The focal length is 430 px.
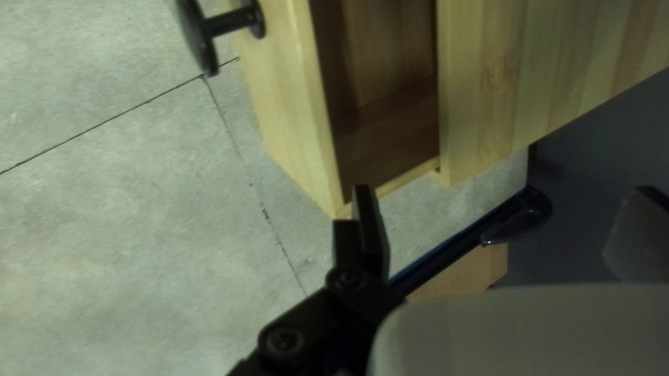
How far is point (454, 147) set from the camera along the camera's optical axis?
17.9 centimetres

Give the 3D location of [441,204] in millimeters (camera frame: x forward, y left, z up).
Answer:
(477, -116, -18)

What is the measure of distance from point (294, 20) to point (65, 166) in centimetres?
20.2

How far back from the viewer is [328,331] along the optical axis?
0.325 ft

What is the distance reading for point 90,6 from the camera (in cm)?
22.6

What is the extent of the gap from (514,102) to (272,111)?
4.00 inches

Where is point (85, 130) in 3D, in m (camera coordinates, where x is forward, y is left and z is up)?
(0.253, 0.149, 0.034)

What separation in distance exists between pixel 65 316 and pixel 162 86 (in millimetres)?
182

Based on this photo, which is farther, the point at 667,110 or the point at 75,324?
the point at 667,110

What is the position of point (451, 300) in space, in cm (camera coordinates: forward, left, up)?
(8.1, -2.1, -2.1)

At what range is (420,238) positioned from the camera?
48.6 centimetres

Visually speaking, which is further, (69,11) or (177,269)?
(177,269)

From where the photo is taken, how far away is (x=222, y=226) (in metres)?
0.338

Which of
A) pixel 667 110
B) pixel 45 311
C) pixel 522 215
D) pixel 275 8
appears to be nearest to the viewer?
pixel 275 8

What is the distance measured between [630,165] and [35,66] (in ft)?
1.688

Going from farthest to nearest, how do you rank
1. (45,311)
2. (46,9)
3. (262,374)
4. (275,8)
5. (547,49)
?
1. (45,311)
2. (46,9)
3. (547,49)
4. (275,8)
5. (262,374)

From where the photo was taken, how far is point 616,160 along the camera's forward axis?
462mm

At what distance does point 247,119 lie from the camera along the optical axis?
306 mm

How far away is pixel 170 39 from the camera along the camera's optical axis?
25.5 cm

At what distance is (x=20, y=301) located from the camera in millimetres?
281

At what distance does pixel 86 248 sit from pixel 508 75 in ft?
0.904

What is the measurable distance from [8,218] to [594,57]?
1.068 feet

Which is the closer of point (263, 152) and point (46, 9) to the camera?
point (46, 9)
